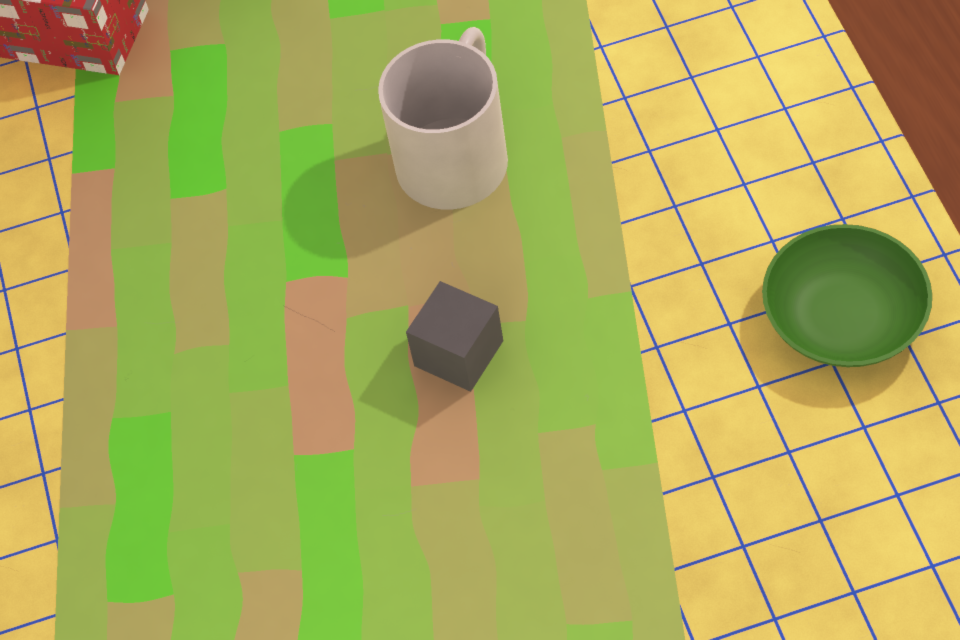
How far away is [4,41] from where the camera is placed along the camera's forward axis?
4.742 ft

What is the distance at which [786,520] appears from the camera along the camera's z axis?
1198mm

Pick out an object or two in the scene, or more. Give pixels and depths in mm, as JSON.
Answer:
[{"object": "cube", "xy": [455, 336], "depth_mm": 1241}, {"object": "bowl", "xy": [847, 295], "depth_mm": 1277}]

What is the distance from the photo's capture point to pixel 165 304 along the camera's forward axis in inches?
52.36

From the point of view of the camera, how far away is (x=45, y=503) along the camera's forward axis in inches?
49.41

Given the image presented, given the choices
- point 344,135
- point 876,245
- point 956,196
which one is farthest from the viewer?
point 956,196

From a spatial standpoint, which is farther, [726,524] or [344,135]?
[344,135]

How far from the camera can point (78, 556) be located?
1.232 metres

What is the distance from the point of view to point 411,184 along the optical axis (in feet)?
4.397

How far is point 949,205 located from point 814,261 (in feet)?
2.928

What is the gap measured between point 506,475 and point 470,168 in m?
0.224

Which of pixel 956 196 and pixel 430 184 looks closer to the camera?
pixel 430 184

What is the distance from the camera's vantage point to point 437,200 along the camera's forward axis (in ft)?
4.404

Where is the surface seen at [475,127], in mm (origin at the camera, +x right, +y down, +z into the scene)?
(-3, -131, 1284)

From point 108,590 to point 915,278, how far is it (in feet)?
1.864

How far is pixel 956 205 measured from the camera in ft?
6.960

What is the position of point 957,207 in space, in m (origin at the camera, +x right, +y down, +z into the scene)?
(0.535, -0.126, 2.120)

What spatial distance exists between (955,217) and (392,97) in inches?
38.72
